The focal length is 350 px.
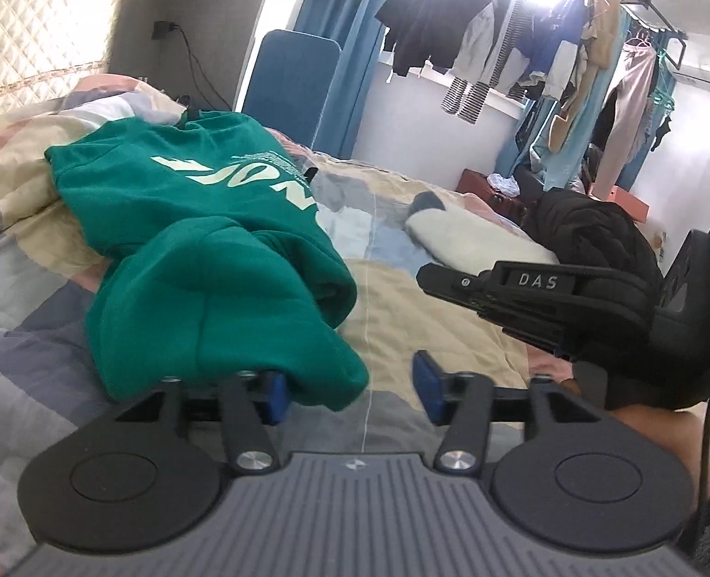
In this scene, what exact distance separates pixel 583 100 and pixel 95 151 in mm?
1864

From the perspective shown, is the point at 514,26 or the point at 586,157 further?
the point at 586,157

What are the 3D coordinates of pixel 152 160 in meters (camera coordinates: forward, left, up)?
(0.436, 0.308, 0.191)

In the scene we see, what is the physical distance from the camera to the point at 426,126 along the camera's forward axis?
228.7 cm

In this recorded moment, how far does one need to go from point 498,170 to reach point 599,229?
2.015 m

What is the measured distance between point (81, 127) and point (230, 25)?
109.6 cm

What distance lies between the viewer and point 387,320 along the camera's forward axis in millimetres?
448

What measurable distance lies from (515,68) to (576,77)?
15.63 inches

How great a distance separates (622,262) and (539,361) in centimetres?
38.9

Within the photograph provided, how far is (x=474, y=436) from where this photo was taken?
0.070 metres

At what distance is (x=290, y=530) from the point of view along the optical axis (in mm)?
44

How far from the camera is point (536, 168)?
6.600ft

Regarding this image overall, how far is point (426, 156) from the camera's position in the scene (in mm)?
2430

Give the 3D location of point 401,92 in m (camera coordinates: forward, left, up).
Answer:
(2.132, -0.323, 1.362)

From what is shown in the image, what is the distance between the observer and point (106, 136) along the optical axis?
0.446 m

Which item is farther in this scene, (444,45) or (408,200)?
(444,45)

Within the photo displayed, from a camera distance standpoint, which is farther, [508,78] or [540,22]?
[508,78]

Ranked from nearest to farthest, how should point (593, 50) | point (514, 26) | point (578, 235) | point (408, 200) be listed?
point (578, 235), point (408, 200), point (593, 50), point (514, 26)

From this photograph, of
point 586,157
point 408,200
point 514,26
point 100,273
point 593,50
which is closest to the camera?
point 100,273

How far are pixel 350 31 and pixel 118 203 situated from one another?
7.015ft

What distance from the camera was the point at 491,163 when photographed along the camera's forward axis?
244.9 centimetres

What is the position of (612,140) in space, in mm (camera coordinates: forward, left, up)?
(1335, -1367, 771)

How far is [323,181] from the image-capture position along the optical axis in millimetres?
813
